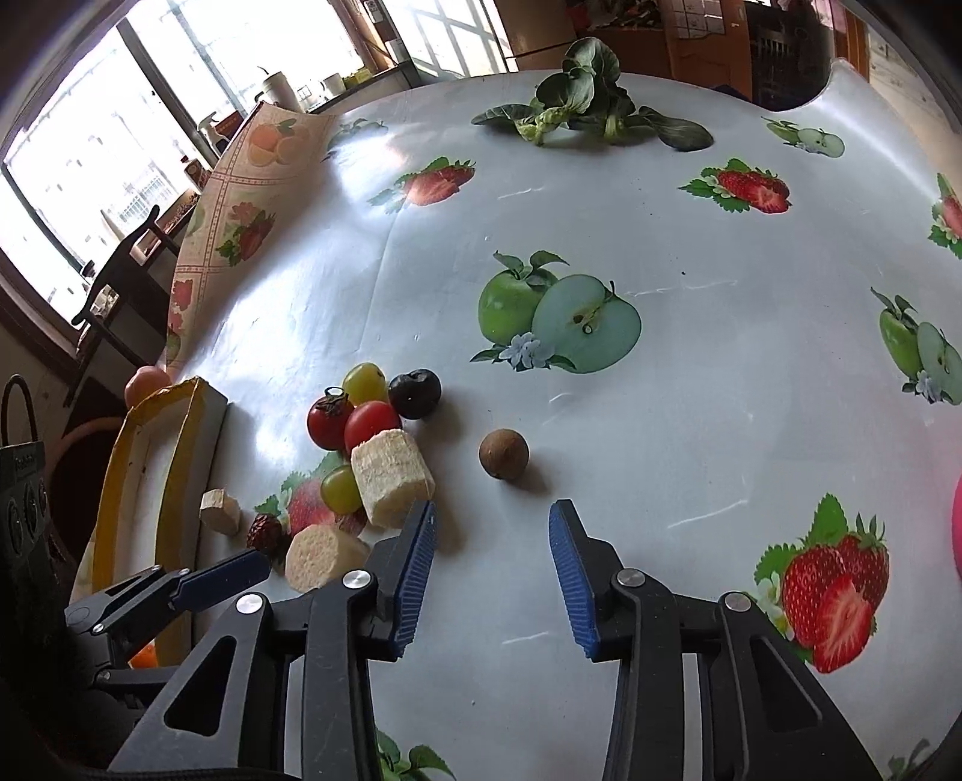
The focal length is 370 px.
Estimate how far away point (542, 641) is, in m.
0.124
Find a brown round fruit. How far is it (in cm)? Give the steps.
Position in the image: (504, 454)
Edge pixels: (479, 445), (528, 462)
Size in pixels = sqrt((528 - 479)**2 + (462 - 445)**2) = 52 px
Actual size ~ 2.2 cm
Distance from the camera = focal length * actual size / size in pixels = 370 * 2.2 / 52 = 15.7 cm
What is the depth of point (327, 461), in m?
0.204
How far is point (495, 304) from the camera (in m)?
0.207
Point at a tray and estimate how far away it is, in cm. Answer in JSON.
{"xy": [175, 481], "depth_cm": 19.5}
